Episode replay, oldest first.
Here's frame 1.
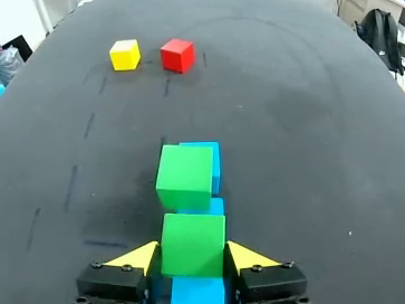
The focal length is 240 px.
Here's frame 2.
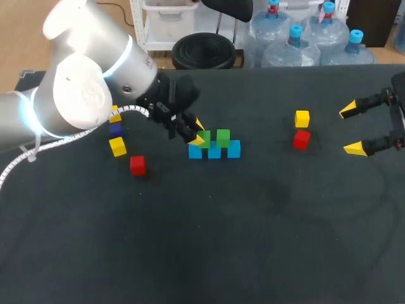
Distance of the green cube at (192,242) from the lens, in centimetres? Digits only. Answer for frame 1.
10.4
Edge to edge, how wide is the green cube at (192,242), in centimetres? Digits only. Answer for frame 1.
3.0
